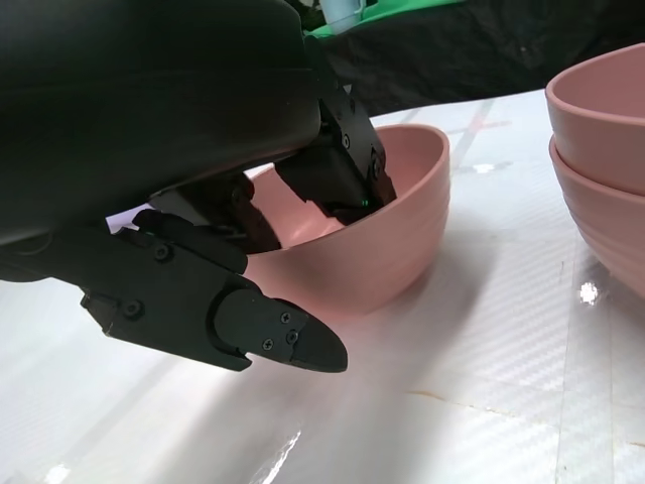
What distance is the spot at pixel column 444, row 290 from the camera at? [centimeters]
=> I'd say 17.2 cm.
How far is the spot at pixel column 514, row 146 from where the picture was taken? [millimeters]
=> That's 281 mm.
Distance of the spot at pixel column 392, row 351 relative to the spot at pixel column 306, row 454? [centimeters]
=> Roughly 4.7 cm in a straight line.
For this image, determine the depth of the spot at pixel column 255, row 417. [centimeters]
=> Approximately 14.9 cm.
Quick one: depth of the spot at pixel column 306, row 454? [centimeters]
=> Maybe 12.8 cm.
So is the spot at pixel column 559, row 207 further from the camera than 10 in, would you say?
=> No.
